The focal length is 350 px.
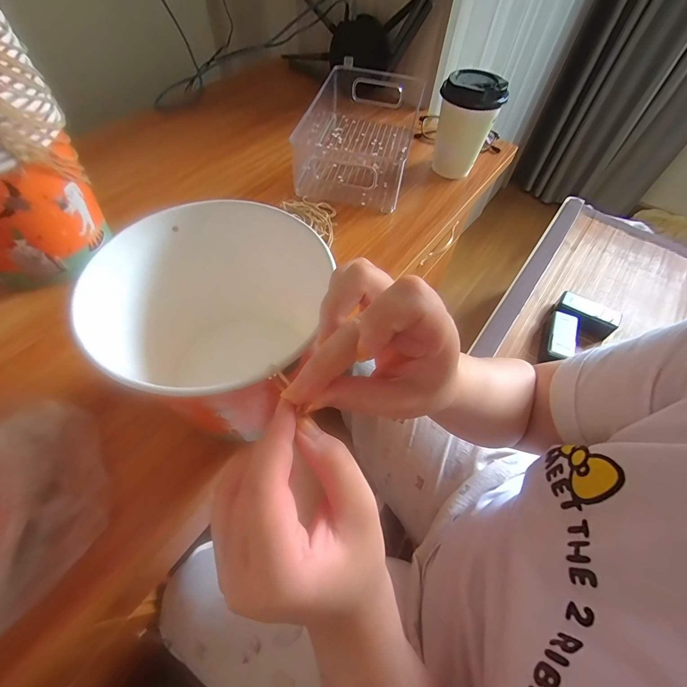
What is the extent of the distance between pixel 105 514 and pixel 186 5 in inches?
38.88

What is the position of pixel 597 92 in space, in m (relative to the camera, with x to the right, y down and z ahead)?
(1.047, -1.034, 1.438)

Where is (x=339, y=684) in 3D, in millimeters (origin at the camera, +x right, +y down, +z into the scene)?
(-3, 203, 208)

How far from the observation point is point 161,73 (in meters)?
0.74

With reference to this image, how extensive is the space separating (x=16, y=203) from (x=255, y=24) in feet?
2.43

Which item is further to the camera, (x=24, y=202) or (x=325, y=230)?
(x=325, y=230)

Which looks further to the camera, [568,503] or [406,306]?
[568,503]

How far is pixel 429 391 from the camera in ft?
0.66

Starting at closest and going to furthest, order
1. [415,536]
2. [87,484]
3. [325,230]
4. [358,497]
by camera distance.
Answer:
1. [358,497]
2. [87,484]
3. [325,230]
4. [415,536]

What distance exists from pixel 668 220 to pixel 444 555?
1804 mm

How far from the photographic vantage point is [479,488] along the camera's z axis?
45.9cm

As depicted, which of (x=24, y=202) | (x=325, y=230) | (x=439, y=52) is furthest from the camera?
(x=439, y=52)

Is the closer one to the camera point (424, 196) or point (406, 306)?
point (406, 306)

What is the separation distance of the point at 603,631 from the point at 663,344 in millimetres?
202

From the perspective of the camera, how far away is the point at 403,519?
0.52 meters

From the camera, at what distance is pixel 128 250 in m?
0.24

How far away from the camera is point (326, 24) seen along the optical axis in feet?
2.13

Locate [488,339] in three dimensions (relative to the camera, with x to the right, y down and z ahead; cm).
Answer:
(35.8, -0.9, 86.6)

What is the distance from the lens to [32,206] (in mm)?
320

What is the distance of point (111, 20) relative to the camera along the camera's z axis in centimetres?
68.0

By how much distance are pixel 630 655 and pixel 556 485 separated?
11.2 centimetres

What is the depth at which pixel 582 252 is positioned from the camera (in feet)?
3.07

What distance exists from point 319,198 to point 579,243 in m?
0.81
